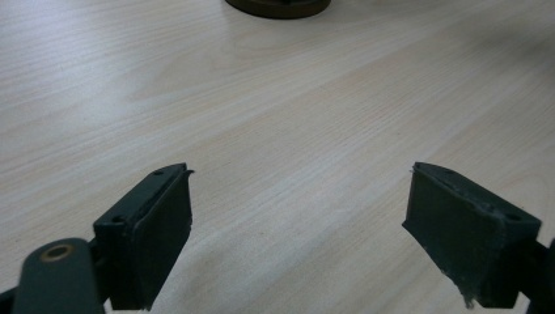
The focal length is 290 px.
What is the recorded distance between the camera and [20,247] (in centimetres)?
11.4

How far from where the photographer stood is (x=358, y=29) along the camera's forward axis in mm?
244

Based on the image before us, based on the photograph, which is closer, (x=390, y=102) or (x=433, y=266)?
(x=433, y=266)

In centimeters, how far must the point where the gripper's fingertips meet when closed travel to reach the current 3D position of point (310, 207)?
2.9

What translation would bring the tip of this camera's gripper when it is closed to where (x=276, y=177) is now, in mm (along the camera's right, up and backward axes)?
(-10, -3, -32)

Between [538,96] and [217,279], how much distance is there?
254 millimetres

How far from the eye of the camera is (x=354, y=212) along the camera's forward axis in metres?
0.137

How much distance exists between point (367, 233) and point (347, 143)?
0.054 metres

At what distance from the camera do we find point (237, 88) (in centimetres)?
18.5

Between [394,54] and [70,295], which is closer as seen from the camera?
[70,295]

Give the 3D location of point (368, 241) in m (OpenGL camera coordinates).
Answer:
(0.041, -0.038, -0.129)

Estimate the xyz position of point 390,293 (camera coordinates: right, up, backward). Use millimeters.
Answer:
(46, -56, -116)

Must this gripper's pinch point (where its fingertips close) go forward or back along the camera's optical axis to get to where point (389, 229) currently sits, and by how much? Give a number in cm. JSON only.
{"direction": "forward", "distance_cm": 2.0}

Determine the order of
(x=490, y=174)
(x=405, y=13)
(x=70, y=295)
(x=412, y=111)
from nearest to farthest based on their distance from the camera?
(x=70, y=295) → (x=490, y=174) → (x=412, y=111) → (x=405, y=13)

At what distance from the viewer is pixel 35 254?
0.191 ft

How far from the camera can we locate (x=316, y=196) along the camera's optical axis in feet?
0.462

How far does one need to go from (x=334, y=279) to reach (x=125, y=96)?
15.5cm

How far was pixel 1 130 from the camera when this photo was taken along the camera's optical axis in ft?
0.489

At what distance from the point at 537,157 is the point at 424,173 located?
140 mm

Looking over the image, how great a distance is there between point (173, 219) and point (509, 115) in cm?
22.3

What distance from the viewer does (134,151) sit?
0.486 feet

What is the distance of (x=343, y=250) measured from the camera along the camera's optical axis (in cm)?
12.5

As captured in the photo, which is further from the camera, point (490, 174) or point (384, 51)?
point (384, 51)

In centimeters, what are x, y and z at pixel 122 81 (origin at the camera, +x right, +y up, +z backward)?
(-9.9, 4.8, -17.9)

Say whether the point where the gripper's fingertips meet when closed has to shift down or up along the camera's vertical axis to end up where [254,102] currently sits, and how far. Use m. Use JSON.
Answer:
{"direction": "up", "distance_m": 0.042}

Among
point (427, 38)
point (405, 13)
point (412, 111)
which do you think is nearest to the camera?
point (412, 111)

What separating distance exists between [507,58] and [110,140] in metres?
0.303
